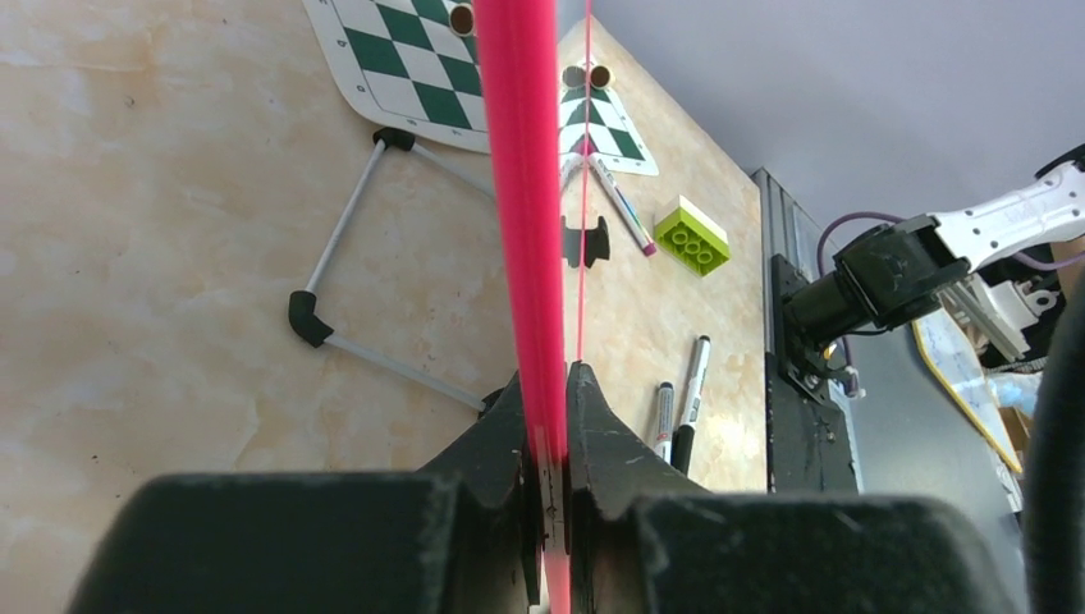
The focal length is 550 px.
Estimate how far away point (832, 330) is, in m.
0.539
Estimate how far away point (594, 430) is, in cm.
10.2
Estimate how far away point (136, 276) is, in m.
0.207
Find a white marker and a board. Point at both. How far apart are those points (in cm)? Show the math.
White marker: pixel (639, 230), depth: about 46.4 cm
Board: pixel (401, 63), depth: about 37.6 cm
Gap in the image plane: about 20.4 cm
Depth gap = 46.4 - 37.6 = 8.8 cm
Total distance = sqrt(gap in the image plane^2 + depth gap^2) = sqrt(20.4^2 + 8.8^2) = 22.2 cm
